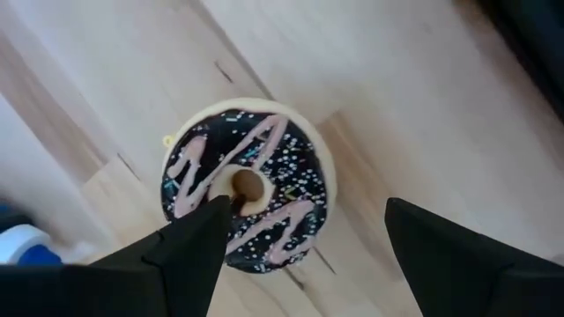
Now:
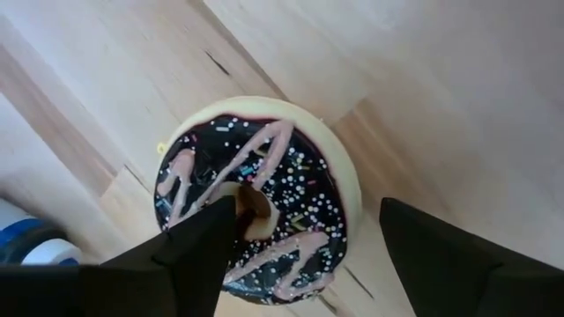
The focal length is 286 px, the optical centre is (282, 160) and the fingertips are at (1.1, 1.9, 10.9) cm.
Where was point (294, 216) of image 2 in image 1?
[287, 188]
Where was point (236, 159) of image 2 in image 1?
[242, 144]
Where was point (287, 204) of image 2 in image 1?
[282, 179]
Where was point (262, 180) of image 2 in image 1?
[262, 160]
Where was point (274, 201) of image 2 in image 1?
[271, 177]
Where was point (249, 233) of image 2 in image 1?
[245, 211]
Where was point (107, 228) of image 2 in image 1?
[85, 214]
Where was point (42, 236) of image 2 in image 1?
[8, 222]
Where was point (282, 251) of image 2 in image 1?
[276, 219]
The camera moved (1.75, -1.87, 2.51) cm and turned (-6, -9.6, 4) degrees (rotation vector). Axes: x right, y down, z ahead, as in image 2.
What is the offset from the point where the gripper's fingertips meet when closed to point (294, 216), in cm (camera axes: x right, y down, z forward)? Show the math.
In image 1: (287, 188)
Lens distortion: small
Corrected for the turn = (287, 188) rotated by (6, 9.6, -4) degrees = (336, 156)
Parallax in y = 156 − 216 = -60 px
Pixels from centre = 156 − 160 = -4 px
Depth = (focal length × move down − pixels from centre × move ahead) / parallax = (286 × (-1.87) − (-4) × 2.51) / (-60) = (-534.82 − (-10.04)) / (-60) = -524.78 / (-60) = 8.7 cm
Right of the camera = (x − centre x) × depth / focal length = (294 − 282) × 8.7 / 286 = 0.4 cm
Down from the camera = (y − centre y) × depth / focal length = (216 − 160) × 8.7 / 286 = 1.7 cm
From the fingertips = (right, down, depth) − fingertips = (0.4, 1.7, 8.7) − (1.1, 1.9, 10.9) = (-0.7, -0.2, -2.2) cm
Between the fingers? yes
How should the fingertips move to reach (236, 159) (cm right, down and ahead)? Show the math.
In image 1: (242, 144)
Lens distortion: small
Corrected for the turn = (242, 144) rotated by (6, 9.6, -4) degrees = (288, 115)
Parallax in x = 288 − 236 = 52 px
Pixels from centre = 288 − 282 = 6 px
Depth = (focal length × move right − pixels from centre × move ahead) / parallax = (286 × 1.75 − 6 × 2.51) / 52 = (500.5 − 15.06) / 52 = 485.44 / 52 = 9.3 cm
Right of the camera = (x − centre x) × depth / focal length = (236 − 282) × 9.3 / 286 = -1.5 cm
Down from the camera = (y − centre y) × depth / focal length = (159 − 160) × 9.3 / 286 = 0.0 cm
From the fingertips = (right, down, depth) − fingertips = (-1.5, 0.0, 9.3) − (1.1, 1.9, 10.9) = (-2.6, -1.9, -1.6) cm
Between the fingers? no
